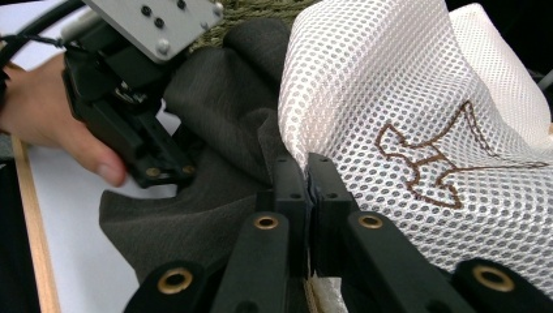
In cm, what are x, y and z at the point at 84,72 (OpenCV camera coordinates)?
(-10.2, -4.4, 14.9)

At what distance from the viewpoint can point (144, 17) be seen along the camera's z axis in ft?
0.421

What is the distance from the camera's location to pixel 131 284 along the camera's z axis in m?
0.203

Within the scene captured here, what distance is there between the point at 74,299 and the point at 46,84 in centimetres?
14.5

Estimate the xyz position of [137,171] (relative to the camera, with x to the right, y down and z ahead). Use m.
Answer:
(-0.087, 0.010, 0.177)

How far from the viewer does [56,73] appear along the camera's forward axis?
0.176 meters

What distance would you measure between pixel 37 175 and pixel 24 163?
0.061 feet

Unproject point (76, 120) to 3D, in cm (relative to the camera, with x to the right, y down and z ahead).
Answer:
(-12.1, -2.2, 17.0)

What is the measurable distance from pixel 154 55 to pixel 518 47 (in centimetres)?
190.3

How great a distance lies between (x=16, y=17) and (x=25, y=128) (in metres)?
0.292

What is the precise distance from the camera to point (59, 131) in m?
0.175

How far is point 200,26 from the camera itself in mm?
153

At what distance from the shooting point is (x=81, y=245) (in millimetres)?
214

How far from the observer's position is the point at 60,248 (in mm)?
211

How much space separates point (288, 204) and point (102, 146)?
0.145 meters

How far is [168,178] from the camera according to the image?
17.9 centimetres

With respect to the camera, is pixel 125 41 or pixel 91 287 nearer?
pixel 125 41

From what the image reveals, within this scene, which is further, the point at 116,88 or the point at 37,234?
the point at 37,234

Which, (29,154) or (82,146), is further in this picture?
(29,154)

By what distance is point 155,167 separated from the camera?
17.8 centimetres
